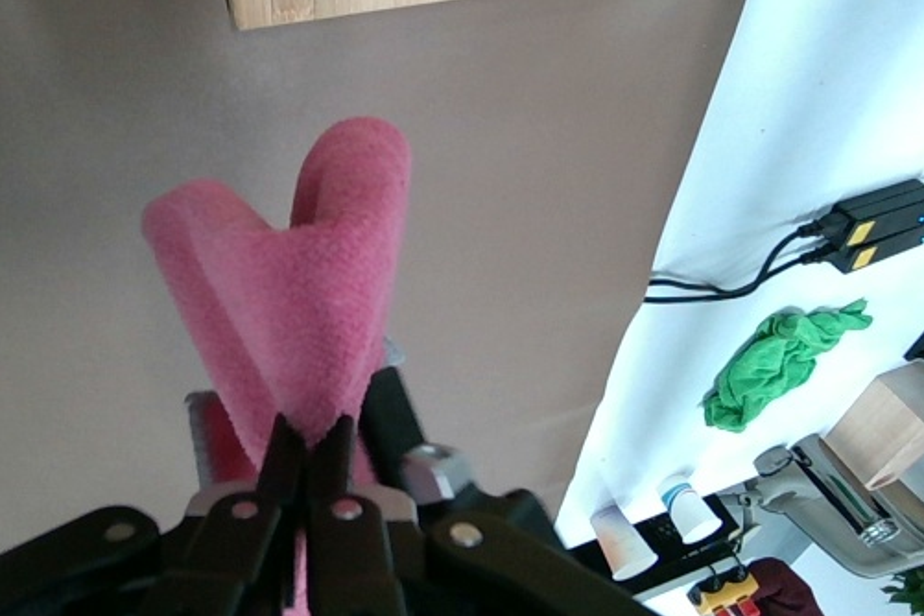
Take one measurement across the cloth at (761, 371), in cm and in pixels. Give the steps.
Physical span ~ 21.0 cm
Opposite edges: (706, 422), (829, 310)
Apparent span = sqrt((829 - 706)**2 + (422 - 310)**2) = 166 px
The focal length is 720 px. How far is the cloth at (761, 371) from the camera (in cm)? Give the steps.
Distance = focal length * physical span / apparent span = 720 * 21.0 / 166 = 91.1 cm
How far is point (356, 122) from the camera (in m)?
0.18
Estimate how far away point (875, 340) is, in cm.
99.3
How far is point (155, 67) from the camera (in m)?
0.37
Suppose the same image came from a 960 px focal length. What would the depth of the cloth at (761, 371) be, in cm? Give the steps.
Distance = focal length * physical span / apparent span = 960 * 21.0 / 166 = 121.4 cm
